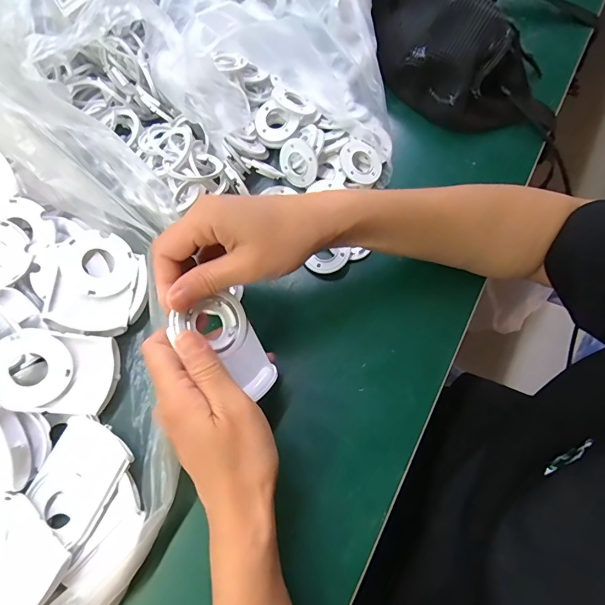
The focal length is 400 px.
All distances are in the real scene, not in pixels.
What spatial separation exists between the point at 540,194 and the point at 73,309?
15.05 inches

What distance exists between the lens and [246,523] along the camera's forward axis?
0.218 m

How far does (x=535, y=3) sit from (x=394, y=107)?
301 mm

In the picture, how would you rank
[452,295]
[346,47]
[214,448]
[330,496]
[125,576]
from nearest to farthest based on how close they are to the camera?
[214,448] < [125,576] < [330,496] < [452,295] < [346,47]

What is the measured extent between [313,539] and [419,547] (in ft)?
0.724

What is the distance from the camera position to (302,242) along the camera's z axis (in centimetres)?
25.5

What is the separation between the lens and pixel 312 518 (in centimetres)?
29.1

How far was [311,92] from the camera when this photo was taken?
411 mm

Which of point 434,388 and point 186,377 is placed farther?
point 434,388

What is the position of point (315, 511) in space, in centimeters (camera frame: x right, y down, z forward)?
(1.0, 15.4, 29.3)

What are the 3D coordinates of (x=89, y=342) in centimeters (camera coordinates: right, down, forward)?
(-16.4, 3.1, 30.7)

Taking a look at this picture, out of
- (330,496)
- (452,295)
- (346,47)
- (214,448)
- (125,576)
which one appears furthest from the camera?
(346,47)

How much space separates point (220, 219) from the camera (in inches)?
9.59

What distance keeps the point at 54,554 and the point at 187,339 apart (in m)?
0.166

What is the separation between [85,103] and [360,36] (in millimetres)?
299

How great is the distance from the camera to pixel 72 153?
1.031 ft

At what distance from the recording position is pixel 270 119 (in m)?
0.418

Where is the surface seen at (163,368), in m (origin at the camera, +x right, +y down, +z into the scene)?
(-0.083, 0.039, 0.236)

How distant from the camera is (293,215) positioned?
0.838 feet

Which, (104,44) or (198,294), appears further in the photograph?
(104,44)

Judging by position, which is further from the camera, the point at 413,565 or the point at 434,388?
the point at 413,565

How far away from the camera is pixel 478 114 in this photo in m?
0.429

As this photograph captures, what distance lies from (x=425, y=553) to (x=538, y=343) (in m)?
0.586
